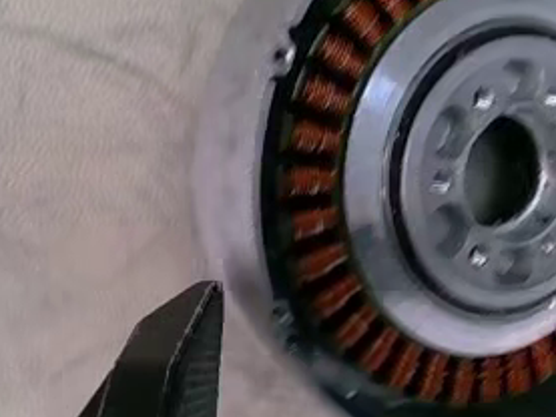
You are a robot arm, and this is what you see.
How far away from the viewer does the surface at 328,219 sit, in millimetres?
121 millimetres
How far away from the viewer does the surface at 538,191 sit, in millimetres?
135 millimetres
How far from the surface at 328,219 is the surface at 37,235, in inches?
1.7 inches
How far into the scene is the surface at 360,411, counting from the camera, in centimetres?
12.7 centimetres
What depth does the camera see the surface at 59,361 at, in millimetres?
125 millimetres
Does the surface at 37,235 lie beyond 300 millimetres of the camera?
no
